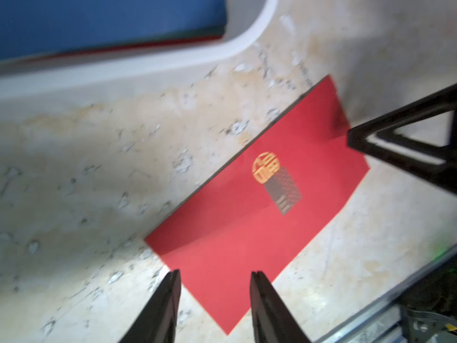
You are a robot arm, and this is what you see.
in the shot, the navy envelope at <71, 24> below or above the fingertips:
Above.
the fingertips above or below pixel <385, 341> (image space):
Above.
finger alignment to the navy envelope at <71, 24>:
Left: 3 inches, then up: 4 inches.
